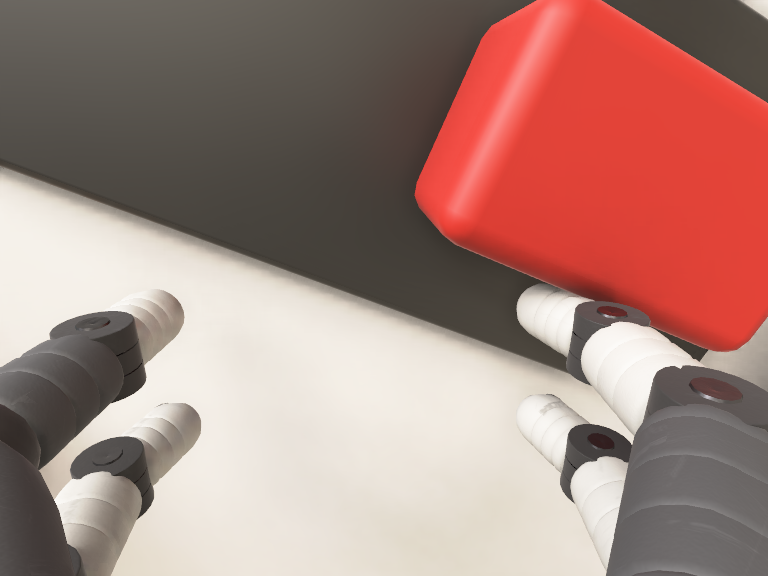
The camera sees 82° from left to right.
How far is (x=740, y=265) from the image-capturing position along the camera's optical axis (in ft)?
0.37

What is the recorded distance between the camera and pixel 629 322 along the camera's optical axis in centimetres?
10.0

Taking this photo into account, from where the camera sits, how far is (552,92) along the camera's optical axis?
3.69 inches

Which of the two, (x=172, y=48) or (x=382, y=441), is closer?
(x=172, y=48)

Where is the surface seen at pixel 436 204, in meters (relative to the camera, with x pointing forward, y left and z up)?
(0.112, -0.013, 0.021)

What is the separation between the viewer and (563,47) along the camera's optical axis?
9.1 cm

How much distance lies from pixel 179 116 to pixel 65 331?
7.4 cm

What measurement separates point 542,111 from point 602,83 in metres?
0.01

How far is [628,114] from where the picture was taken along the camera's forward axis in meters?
0.10

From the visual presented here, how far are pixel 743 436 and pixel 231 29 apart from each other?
0.15 meters

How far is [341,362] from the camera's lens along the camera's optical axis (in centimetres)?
18.7

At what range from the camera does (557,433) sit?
0.410ft

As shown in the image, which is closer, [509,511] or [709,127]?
[709,127]

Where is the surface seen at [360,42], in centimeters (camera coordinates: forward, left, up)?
(13.4, 0.7, 7.4)

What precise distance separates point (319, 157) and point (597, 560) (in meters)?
0.26

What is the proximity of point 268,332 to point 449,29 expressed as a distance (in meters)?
0.12

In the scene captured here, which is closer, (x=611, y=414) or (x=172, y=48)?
(x=172, y=48)

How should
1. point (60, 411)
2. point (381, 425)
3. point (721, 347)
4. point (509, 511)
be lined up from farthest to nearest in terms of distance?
1. point (509, 511)
2. point (381, 425)
3. point (721, 347)
4. point (60, 411)

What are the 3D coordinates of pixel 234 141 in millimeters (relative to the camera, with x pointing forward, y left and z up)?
(140, 47, 46)

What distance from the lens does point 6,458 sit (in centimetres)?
6.0

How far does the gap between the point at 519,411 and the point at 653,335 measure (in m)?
0.06

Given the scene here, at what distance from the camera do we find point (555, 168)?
100 millimetres

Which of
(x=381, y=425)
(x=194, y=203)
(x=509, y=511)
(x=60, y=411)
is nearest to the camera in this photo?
(x=60, y=411)
